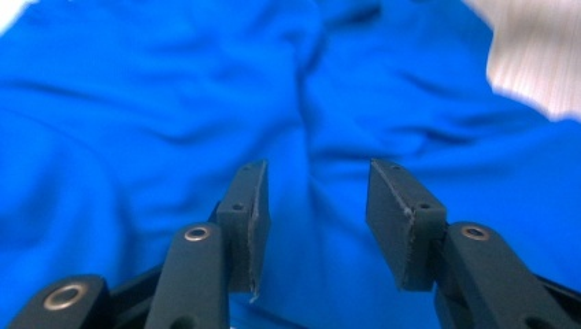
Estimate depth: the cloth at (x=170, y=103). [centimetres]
Roughly 15.4 centimetres.
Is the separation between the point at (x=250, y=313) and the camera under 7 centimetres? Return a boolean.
False
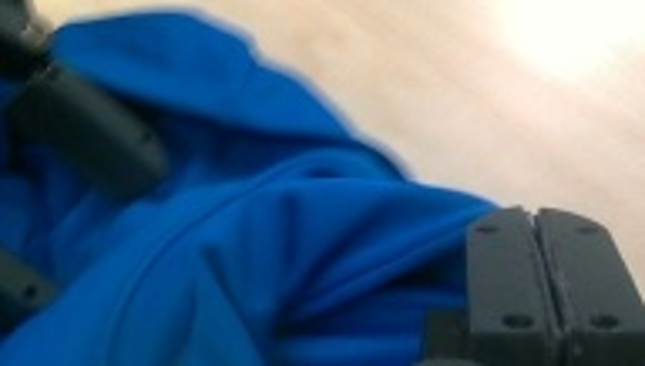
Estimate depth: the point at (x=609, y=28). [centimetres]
Roughly 25.3 centimetres.
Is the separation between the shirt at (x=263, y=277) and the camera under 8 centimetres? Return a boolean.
False
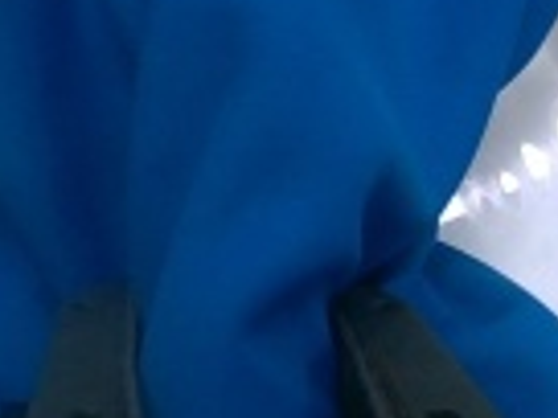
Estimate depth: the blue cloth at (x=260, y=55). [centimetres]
Roughly 9.1 centimetres.
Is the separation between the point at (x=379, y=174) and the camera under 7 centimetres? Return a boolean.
False
